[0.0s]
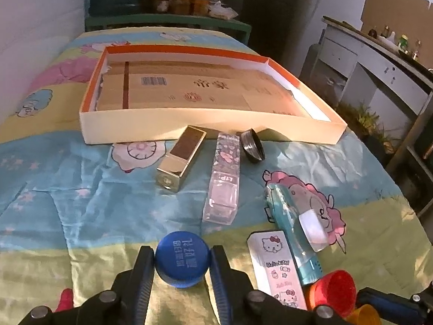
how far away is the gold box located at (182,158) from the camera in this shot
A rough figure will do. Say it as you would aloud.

one hundred sixty-seven millimetres

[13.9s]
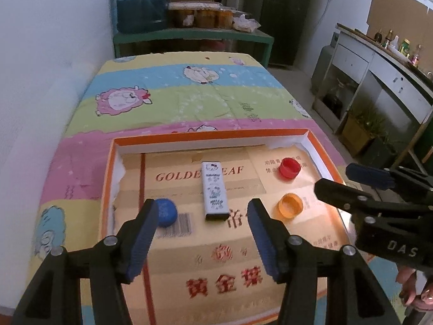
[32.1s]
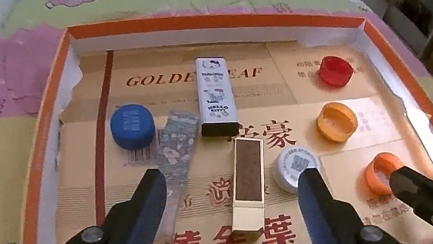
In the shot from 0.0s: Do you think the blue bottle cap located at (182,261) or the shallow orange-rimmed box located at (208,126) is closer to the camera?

the blue bottle cap

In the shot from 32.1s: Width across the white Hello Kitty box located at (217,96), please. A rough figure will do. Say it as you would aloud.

twenty-four millimetres

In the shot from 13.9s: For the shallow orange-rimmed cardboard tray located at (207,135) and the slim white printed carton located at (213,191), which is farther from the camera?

the shallow orange-rimmed cardboard tray

